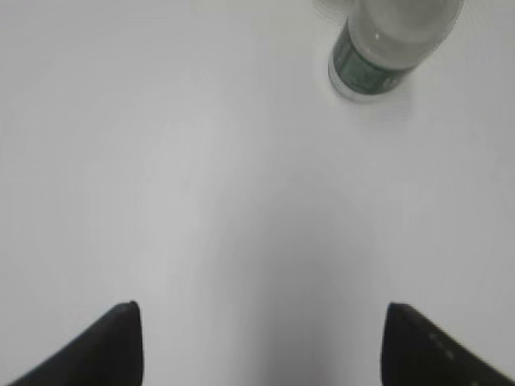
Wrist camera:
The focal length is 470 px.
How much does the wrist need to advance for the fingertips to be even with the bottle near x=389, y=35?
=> 18.6 centimetres
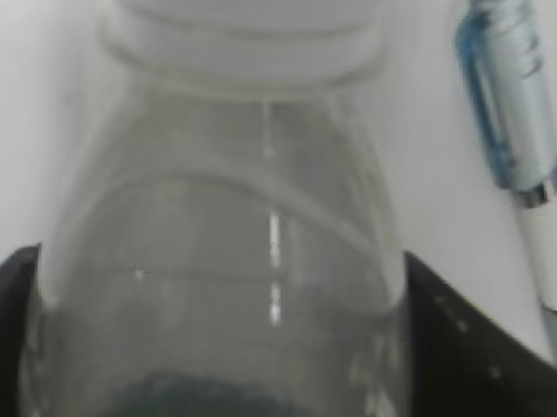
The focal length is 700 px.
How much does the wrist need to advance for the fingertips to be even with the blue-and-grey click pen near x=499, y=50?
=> 4.5 centimetres
